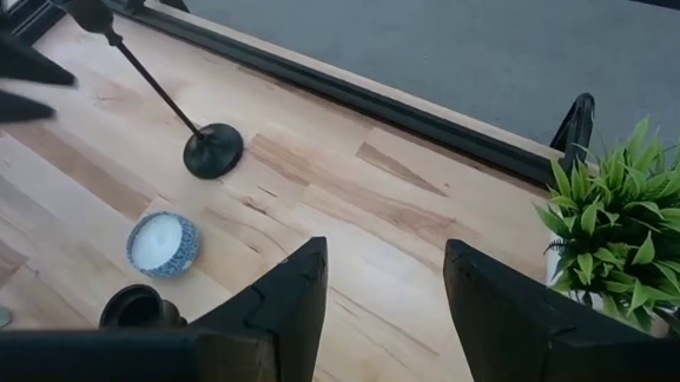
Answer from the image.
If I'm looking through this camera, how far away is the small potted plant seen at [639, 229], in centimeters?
19.8 centimeters.
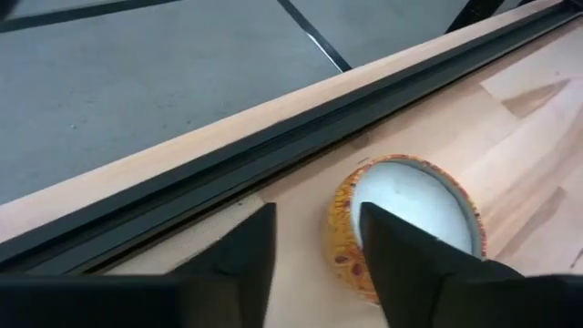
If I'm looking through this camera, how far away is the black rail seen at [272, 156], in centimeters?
15.1 centimeters.
